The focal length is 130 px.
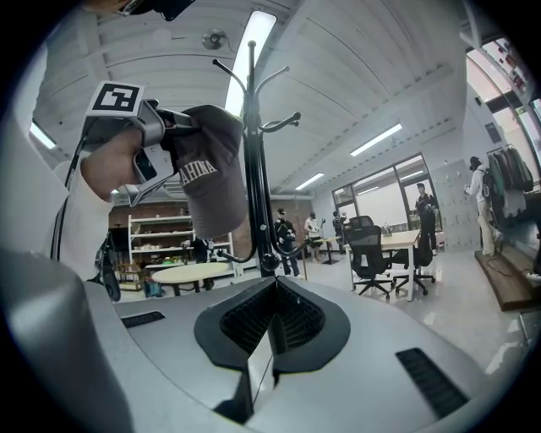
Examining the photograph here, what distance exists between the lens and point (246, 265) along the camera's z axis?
3177 millimetres

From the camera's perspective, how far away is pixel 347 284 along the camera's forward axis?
1.564 metres

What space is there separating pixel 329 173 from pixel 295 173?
2.903 feet

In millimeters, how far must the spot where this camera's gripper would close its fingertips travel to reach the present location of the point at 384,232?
1836

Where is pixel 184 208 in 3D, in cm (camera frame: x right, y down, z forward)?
(-223.7, -25.2, 262.1)

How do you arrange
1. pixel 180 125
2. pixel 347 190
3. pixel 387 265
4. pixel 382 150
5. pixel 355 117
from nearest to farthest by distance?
pixel 180 125 → pixel 387 265 → pixel 355 117 → pixel 382 150 → pixel 347 190

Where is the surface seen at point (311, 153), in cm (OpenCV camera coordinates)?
(62.8, -123.6, 218.8)

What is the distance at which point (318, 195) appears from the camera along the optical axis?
370.5 centimetres

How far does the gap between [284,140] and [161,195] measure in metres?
3.056

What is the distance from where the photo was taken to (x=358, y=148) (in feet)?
5.295

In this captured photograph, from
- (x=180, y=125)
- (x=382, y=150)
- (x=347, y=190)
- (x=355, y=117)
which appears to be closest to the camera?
(x=180, y=125)

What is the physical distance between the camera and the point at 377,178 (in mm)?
2445

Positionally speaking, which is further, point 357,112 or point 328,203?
point 328,203

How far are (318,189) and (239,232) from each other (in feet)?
8.649

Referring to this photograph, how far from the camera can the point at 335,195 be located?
3455 millimetres

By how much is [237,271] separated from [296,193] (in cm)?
270.8

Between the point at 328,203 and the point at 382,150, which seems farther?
the point at 328,203

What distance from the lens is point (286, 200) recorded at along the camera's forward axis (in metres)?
3.697

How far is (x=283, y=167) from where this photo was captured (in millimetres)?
2605

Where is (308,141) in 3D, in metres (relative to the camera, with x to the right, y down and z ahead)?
(0.503, -1.266, 1.851)

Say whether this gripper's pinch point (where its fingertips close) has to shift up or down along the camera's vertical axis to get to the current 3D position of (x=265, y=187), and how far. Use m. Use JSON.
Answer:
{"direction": "up", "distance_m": 0.114}

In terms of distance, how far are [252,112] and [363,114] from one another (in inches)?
76.97

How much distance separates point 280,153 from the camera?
2.105 metres

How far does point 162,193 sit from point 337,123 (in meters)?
3.752

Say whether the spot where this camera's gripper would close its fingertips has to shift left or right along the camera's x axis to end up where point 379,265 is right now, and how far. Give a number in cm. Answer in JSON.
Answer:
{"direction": "right", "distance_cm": 103.6}

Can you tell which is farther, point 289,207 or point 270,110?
point 289,207

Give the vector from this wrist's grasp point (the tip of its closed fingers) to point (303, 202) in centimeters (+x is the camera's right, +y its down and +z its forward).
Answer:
(79.0, -55.3, 367.2)
